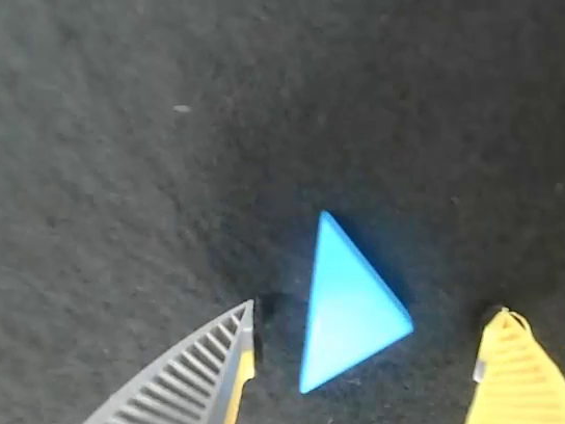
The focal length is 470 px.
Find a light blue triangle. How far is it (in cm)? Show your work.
Location: (349, 301)
Opposite edges: (309, 302), (408, 313)
Size in the image = √((408 - 309)² + (313 - 302)²) = 100 px
Real size ≈ 2.4 cm
Distance = focal length × real size / size in the image = 470 × 2.4 / 100 = 11.3 cm
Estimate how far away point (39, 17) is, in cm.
9.6
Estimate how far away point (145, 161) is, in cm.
10.6
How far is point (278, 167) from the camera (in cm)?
10.5
